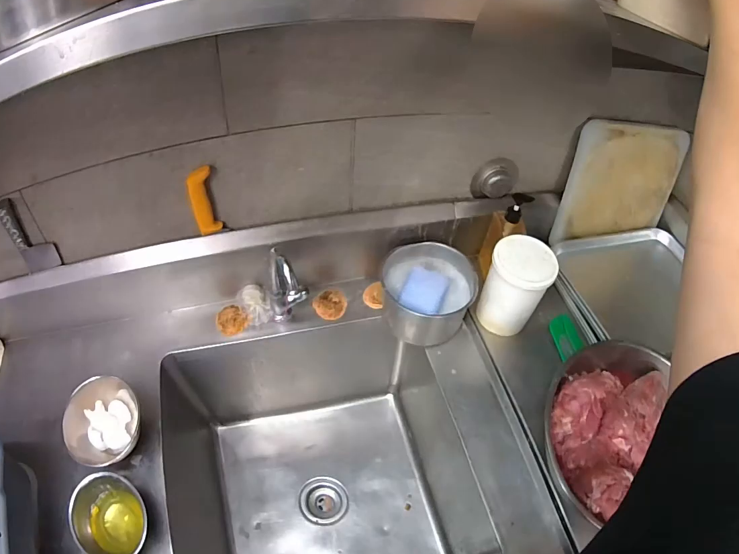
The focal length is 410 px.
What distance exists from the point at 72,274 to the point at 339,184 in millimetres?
567

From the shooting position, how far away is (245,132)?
0.60 meters

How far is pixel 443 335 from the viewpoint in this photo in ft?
2.53

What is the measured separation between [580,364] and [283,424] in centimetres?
77.3

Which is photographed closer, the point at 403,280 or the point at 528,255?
the point at 528,255

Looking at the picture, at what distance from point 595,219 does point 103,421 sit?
1.19m

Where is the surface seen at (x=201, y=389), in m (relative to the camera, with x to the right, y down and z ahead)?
(-0.389, 0.256, 0.871)

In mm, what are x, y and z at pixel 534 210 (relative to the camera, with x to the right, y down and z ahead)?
(378, -155, 889)

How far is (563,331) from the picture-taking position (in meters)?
0.75

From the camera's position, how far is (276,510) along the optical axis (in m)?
0.86

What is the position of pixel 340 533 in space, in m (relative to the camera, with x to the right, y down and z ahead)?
(-0.074, 0.604, 0.837)

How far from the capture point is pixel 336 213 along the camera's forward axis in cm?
78.7

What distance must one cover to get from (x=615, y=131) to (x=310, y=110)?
0.64m

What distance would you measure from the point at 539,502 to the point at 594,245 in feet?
2.10

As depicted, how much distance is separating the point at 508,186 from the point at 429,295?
0.30 metres

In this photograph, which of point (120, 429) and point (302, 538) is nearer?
point (120, 429)

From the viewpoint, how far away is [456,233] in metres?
0.84

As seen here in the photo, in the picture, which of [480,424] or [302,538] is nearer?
[480,424]

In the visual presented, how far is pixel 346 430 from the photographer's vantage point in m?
1.04

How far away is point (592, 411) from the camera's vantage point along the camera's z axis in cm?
54.2

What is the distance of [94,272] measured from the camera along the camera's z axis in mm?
680
